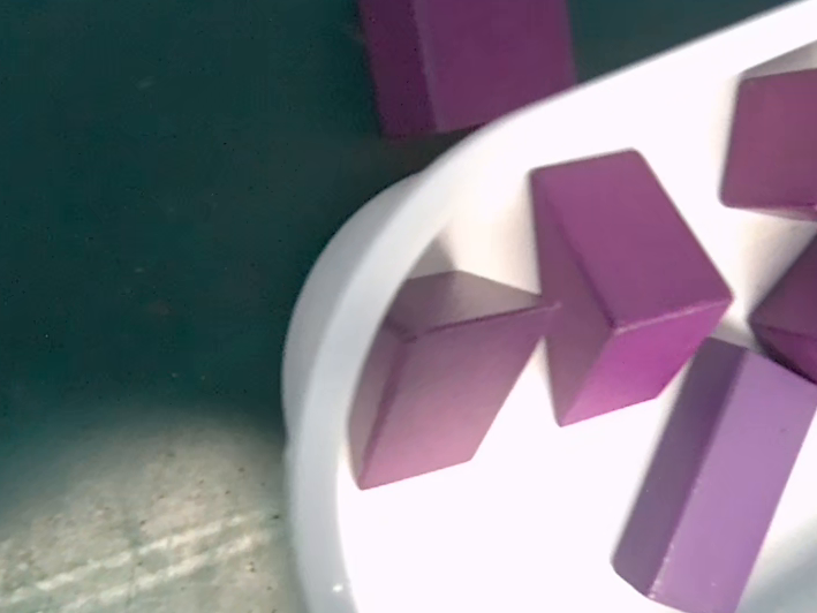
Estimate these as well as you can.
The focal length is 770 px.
Operator: Does the brick @ [727, 452] measure wider than 5 cm across? (Y/N)
Robot: N.
Operator: Say how far the cube @ [627, 274] is from the brick @ [727, 452]. Measure in cm. No need to be exact.
Robot: Approx. 6 cm.
Operator: Which one is closer up, the cube @ [627, 274] or the brick @ [727, 452]?
Robot: The cube.
